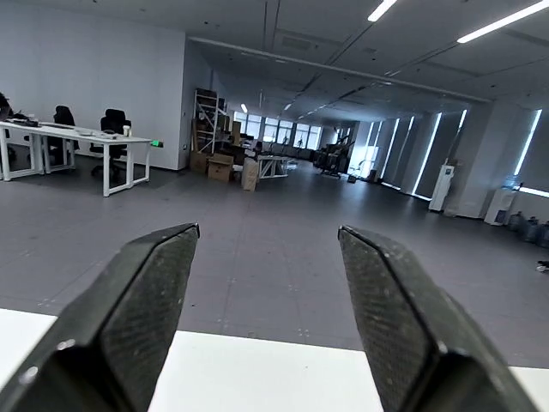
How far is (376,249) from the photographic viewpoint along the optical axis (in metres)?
0.072

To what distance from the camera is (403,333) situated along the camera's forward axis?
58 millimetres

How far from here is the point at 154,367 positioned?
0.068m

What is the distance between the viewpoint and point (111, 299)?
5.6 cm

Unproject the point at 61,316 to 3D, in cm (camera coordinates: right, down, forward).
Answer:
(-4.3, 1.9, 5.2)

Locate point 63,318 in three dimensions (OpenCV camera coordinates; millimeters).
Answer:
(-42, 20, 52)

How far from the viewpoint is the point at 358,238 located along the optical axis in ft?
0.269

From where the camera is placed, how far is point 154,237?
0.077m

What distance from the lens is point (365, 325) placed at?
0.256ft

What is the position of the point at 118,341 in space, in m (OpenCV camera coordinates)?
(-0.032, 0.025, 0.054)

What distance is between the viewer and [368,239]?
7.8cm

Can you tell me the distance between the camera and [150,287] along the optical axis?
0.066 meters
